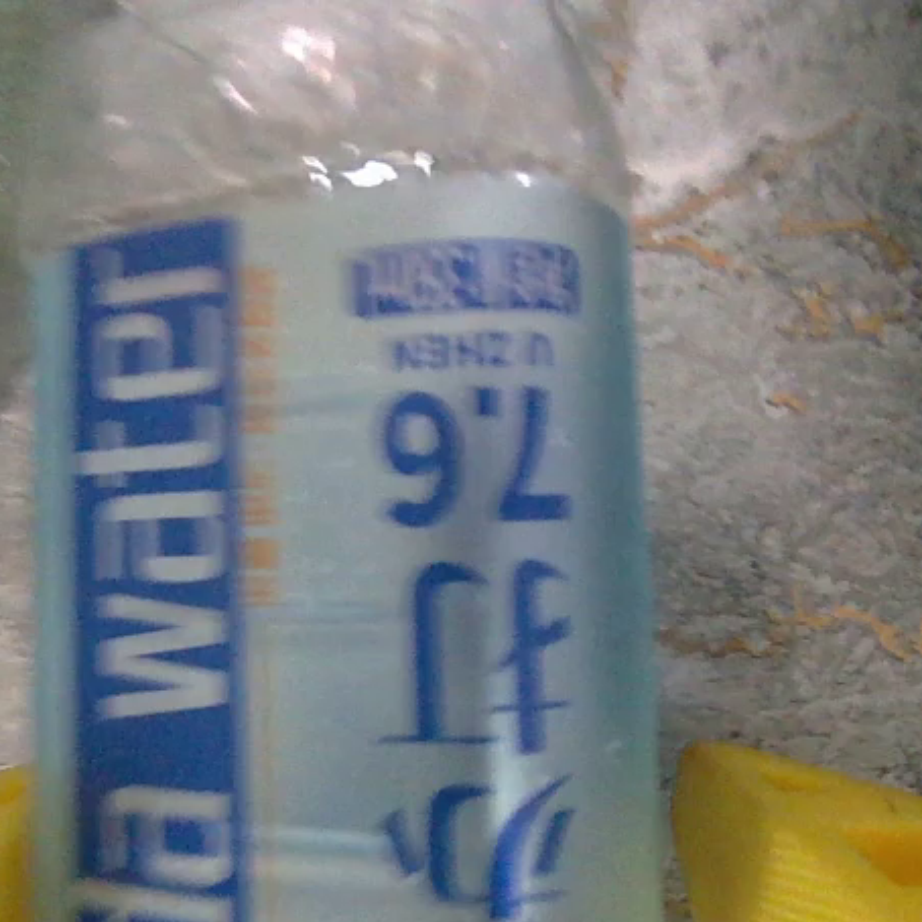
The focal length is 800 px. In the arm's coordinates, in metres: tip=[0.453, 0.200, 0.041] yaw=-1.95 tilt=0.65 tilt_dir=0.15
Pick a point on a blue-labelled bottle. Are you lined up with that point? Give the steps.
Blue-labelled bottle: at (346, 669)
Where the gripper would land, going straight down: (395, 788)
Error right in the picture ≈ 0.011 m (measured in the arm's xy plane; from this camera angle, the point appears left of the landing spot)
Error up in the picture ≈ 0.018 m
Picture right, in the arm's axes = (cos(yaw), sin(yaw)) = (cos(-1.95), sin(-1.95)) = (-0.370, -0.929)
Picture up, in the arm's axes = (-sin(yaw), cos(yaw)) = (0.929, -0.370)
Move = error right · picture right + error up · picture up = 0.011 · (-0.370, -0.929) + 0.018 · (0.929, -0.370) = (0.013, -0.017) m
Goal = tip + move = (0.453, 0.200) + (0.013, -0.017) = (0.466, 0.183) m
Distance to move = √(0.013² + (-0.017)²) = 0.021 m
Lined up (within 0.02 m)? 0.021 ≥ 0.02, so no
